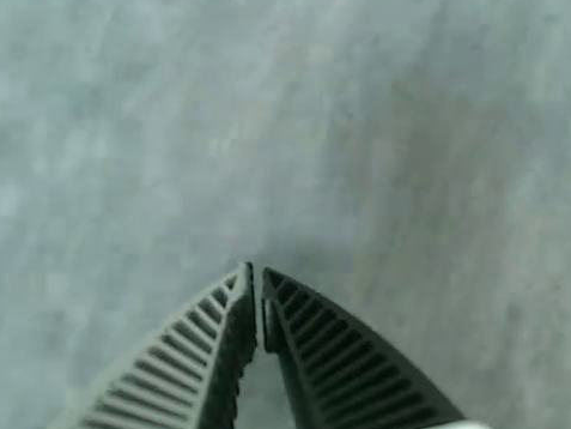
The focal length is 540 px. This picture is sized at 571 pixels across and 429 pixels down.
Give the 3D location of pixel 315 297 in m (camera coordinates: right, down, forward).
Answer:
(0.006, 0.017, 0.113)

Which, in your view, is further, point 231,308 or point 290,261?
point 290,261

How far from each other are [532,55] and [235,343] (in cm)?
13.6

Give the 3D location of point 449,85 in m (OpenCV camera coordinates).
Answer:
(0.051, -0.040, 0.167)

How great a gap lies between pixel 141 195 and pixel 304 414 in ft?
0.266

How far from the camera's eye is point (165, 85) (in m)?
0.151

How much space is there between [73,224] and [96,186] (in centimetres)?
1.1

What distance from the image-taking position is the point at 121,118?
14.9 cm

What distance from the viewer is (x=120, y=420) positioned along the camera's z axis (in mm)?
86

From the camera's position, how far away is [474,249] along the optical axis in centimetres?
16.3

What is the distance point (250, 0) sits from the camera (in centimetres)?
15.8

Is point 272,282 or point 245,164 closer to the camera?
point 272,282

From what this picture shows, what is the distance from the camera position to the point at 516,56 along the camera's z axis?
17.3 centimetres

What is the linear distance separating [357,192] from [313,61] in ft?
0.133

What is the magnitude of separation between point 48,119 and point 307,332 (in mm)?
91

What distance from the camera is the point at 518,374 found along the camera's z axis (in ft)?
0.531

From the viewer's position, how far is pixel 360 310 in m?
0.156

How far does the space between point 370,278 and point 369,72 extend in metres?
0.062

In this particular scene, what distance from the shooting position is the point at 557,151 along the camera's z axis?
17.2 cm

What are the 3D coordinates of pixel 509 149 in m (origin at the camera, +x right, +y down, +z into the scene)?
(0.071, -0.021, 0.169)

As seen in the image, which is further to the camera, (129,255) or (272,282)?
(129,255)
